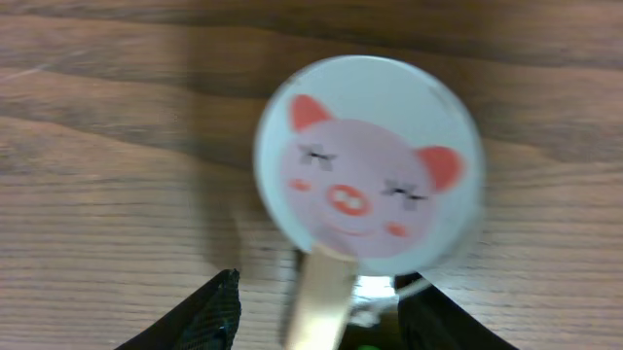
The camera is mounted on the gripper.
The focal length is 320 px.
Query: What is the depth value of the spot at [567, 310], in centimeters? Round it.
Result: 10 centimeters
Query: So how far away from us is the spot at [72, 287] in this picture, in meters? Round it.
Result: 0.11 meters
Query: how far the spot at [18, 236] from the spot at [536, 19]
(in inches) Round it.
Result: 6 inches
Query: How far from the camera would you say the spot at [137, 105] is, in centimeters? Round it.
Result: 9 centimeters
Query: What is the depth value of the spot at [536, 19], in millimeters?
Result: 71 millimeters
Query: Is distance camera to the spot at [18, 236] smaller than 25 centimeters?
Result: yes
